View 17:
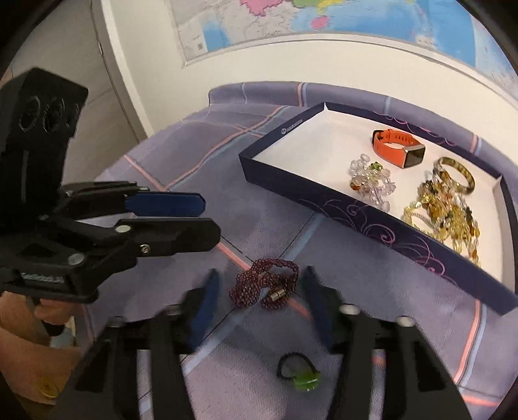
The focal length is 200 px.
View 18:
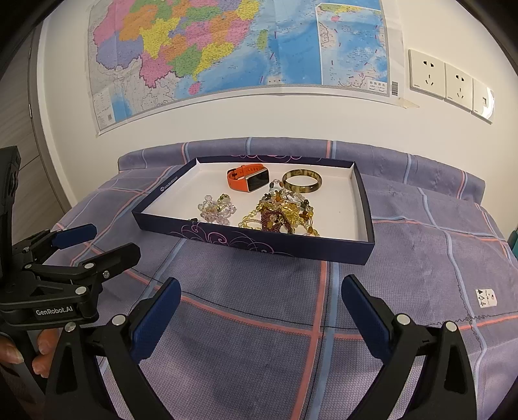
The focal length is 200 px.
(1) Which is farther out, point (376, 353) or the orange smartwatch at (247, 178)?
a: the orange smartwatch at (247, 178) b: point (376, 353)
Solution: a
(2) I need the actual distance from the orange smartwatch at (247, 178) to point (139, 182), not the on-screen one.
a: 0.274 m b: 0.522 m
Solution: a
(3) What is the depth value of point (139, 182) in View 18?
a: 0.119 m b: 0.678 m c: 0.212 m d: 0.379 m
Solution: d
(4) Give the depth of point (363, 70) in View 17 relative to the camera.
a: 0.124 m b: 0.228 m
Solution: b
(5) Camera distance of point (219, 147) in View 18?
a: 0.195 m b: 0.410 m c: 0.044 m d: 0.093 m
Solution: b
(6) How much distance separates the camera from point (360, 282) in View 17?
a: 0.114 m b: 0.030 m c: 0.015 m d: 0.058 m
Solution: a
